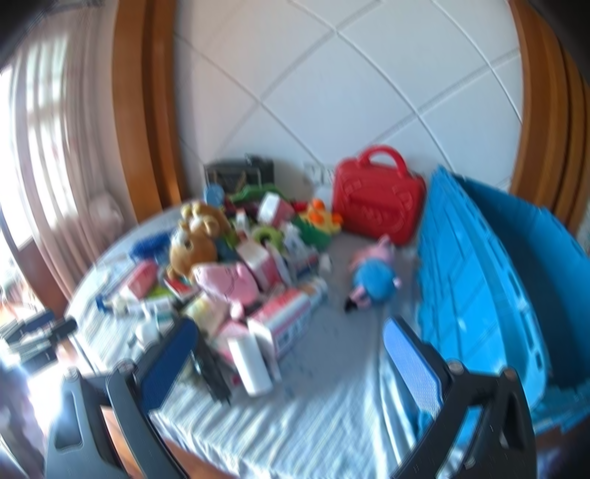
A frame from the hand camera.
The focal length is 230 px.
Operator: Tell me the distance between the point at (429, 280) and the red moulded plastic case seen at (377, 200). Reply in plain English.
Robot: The distance of the point at (429, 280) from the red moulded plastic case seen at (377, 200) is about 33.9 cm.
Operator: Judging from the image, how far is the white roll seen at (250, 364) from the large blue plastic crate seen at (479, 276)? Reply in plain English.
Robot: As the crow flies, the white roll seen at (250, 364) to the large blue plastic crate seen at (479, 276) is 33.2 cm.
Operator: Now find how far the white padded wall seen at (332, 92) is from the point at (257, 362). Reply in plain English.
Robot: The distance separating the point at (257, 362) and the white padded wall seen at (332, 92) is roughly 83.1 cm.
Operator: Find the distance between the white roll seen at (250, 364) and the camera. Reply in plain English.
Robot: Relative to the camera, the white roll seen at (250, 364) sits at a depth of 32.1 cm.
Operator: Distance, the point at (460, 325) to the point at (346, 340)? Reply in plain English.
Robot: The distance from the point at (460, 325) to the point at (346, 340) is 26.5 cm.
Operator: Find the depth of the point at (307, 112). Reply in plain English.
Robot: The image puts the point at (307, 112) at a depth of 72.5 cm.
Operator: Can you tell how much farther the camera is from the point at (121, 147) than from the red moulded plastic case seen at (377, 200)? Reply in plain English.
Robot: Depth-wise, the point at (121, 147) exceeds the red moulded plastic case seen at (377, 200) by 24.9 cm.
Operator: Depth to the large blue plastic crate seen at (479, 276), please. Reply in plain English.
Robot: Looking through the camera, the large blue plastic crate seen at (479, 276) is about 17.4 cm away.
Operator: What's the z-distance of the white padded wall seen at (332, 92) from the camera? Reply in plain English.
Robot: The scene depth at the white padded wall seen at (332, 92) is 65.2 cm.
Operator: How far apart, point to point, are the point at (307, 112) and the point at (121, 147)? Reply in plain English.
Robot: A straight line from the point at (307, 112) to the point at (121, 147) would be 98.5 cm long.
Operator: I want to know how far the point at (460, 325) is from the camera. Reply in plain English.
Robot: The point at (460, 325) lies at roughly 18.9 cm from the camera.
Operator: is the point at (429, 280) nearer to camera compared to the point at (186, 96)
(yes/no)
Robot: yes
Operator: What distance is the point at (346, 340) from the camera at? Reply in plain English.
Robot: Measured from the camera, the point at (346, 340) is 42.4 cm away.
